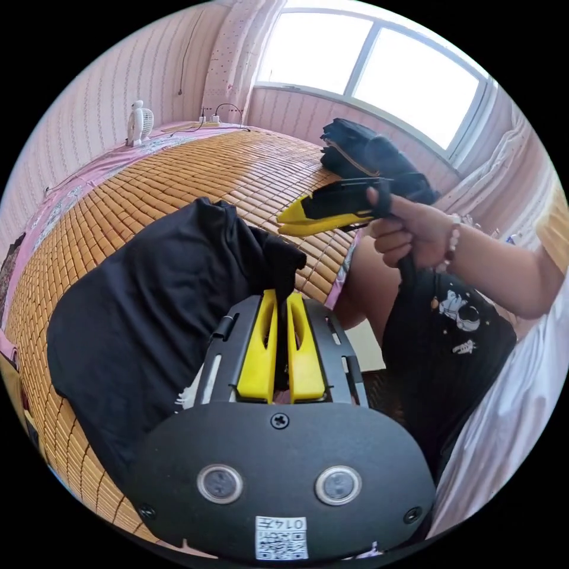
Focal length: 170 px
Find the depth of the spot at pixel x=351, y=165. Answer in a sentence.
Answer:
The distance between the lens and the spot at pixel x=351, y=165 is 49.0 cm.
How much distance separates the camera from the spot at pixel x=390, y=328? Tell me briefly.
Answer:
The spot at pixel x=390, y=328 sits 24.7 cm from the camera.
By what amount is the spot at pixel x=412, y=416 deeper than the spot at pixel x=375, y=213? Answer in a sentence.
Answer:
From the camera, the spot at pixel x=412, y=416 is more distant than the spot at pixel x=375, y=213 by 3.0 cm.
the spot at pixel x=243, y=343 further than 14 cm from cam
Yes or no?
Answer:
no
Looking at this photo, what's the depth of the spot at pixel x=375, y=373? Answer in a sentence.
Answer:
Looking through the camera, the spot at pixel x=375, y=373 is about 30.9 cm away.
